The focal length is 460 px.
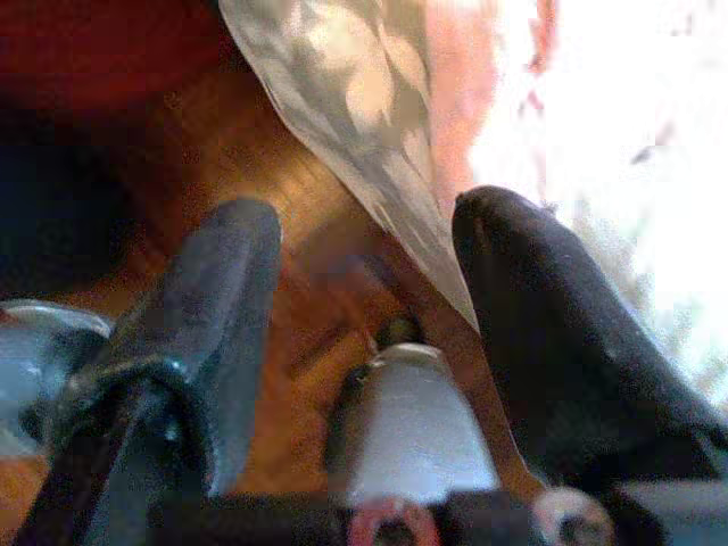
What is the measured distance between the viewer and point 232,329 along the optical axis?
62 mm

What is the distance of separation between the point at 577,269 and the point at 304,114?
261 millimetres

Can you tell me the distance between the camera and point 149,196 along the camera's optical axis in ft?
2.464

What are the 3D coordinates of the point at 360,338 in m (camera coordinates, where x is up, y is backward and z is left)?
(-0.101, -0.665, -0.001)

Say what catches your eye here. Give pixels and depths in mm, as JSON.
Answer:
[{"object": "bedding", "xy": [340, 102], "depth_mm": 258}]

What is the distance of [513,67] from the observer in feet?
0.593

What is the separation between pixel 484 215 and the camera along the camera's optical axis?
8.7 cm

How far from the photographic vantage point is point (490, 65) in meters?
0.179

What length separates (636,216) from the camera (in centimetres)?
22.4

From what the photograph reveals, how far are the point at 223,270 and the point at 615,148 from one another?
215mm

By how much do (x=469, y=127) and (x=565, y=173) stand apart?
2.29 inches

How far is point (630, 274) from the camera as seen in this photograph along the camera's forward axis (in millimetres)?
228

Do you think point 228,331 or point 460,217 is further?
point 460,217

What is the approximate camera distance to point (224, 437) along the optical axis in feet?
0.206

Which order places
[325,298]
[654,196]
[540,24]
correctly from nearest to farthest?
[540,24] → [654,196] → [325,298]

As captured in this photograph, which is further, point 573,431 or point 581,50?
point 581,50

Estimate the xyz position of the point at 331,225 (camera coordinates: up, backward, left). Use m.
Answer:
(0.063, -0.660, 0.040)

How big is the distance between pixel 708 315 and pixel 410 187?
163 millimetres
